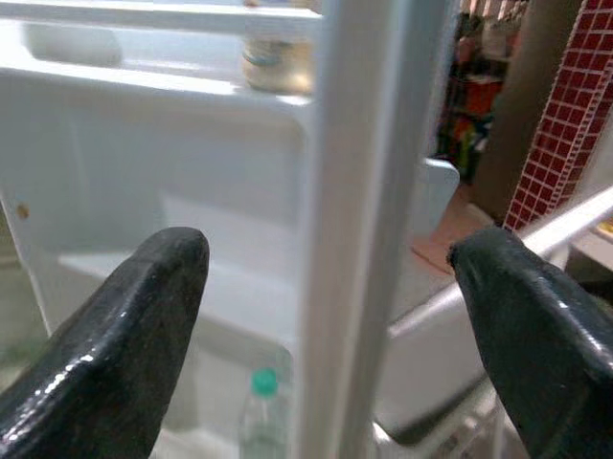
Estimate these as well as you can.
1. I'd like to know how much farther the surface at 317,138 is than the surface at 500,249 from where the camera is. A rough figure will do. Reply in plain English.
Along the optical axis, the surface at 317,138 is offset behind the surface at 500,249 by 13 centimetres.
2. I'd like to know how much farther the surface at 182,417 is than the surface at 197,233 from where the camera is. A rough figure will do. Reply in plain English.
Along the optical axis, the surface at 182,417 is offset behind the surface at 197,233 by 43 centimetres.
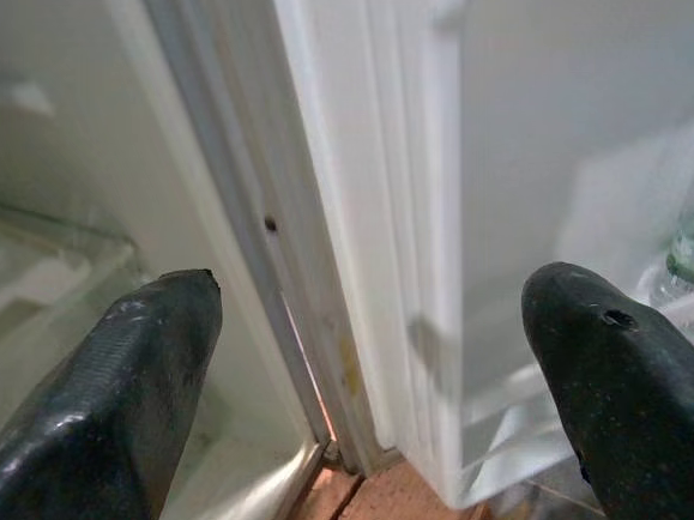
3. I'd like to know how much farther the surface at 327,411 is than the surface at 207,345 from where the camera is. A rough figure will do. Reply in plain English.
Along the optical axis, the surface at 327,411 is offset behind the surface at 207,345 by 28 centimetres.
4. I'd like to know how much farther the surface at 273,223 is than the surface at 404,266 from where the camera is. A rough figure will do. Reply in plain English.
Along the optical axis, the surface at 273,223 is offset behind the surface at 404,266 by 4 centimetres.
